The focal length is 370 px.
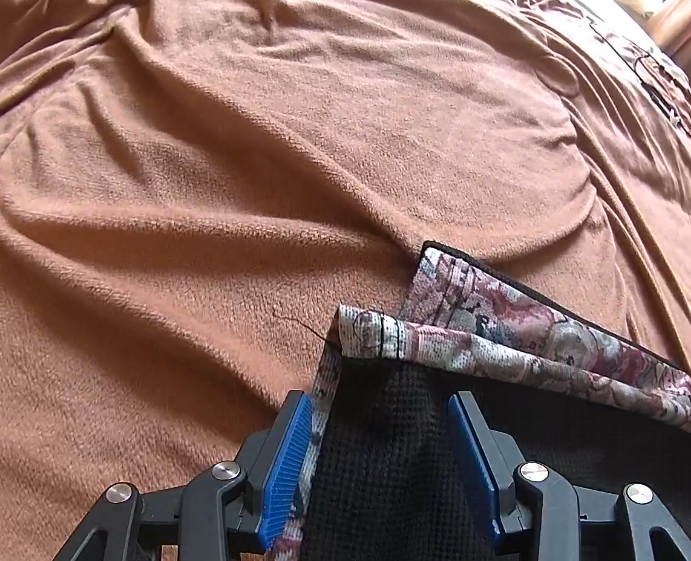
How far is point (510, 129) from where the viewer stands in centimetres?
23.4

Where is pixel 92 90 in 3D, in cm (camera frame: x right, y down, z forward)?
(-15.3, -11.5, 16.2)

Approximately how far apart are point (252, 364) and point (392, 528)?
73 millimetres

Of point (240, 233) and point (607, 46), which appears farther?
point (607, 46)

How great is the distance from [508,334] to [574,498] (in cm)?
8.9

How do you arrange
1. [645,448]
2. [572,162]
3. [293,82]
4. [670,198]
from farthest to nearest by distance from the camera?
[670,198], [572,162], [293,82], [645,448]

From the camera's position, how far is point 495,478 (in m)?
0.07

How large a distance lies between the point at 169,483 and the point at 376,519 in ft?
0.23

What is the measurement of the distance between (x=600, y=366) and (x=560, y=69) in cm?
30.8

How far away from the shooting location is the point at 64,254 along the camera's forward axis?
120 mm

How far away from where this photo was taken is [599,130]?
273 mm

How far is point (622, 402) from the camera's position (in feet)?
0.43

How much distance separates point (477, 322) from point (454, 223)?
5.8 centimetres

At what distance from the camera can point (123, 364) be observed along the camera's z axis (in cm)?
11.3

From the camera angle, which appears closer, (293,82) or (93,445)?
(93,445)

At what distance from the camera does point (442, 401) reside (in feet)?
0.40

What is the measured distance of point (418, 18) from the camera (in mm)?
263

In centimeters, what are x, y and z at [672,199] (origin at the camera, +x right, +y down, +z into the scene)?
(36.3, -9.9, 29.0)

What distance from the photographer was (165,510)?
64 millimetres

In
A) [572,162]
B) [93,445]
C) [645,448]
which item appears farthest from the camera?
[572,162]

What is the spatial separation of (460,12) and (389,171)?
0.771ft

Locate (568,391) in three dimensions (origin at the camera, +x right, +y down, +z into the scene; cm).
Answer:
(9.3, 4.6, 13.0)

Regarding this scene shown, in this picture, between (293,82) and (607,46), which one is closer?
(293,82)
